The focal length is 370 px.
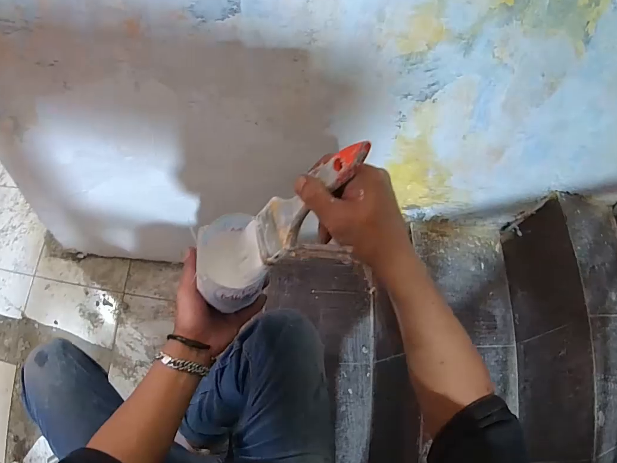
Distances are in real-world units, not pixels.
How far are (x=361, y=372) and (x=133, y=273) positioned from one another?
26.65 inches

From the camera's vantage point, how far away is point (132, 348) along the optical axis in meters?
0.86

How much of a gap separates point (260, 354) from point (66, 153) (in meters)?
0.49

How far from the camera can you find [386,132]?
518 mm

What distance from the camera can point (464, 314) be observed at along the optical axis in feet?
2.14

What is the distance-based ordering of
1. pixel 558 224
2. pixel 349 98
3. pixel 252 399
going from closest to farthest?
1. pixel 349 98
2. pixel 252 399
3. pixel 558 224

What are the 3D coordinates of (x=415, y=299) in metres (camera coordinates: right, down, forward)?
(0.098, 0.060, 0.318)

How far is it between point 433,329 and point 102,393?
1.481 feet

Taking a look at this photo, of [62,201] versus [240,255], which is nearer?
[240,255]

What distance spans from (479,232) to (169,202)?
26.64 inches

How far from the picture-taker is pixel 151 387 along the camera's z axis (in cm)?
35.5

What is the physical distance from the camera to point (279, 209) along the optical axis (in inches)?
14.67

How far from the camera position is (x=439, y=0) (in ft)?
1.08

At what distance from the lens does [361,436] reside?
685 millimetres

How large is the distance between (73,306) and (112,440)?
70.8cm

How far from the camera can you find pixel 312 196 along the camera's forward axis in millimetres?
316

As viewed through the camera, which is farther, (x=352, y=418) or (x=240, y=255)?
(x=352, y=418)

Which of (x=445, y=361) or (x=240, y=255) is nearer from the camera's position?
(x=445, y=361)

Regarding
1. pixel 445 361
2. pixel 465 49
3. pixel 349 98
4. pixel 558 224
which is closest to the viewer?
pixel 445 361

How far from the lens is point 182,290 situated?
1.358ft

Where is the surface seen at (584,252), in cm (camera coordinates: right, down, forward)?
(53.2, 3.5, 55.0)

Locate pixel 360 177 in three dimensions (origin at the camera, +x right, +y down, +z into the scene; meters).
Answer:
(0.046, -0.046, 0.314)

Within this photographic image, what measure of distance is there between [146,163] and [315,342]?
41.4 cm
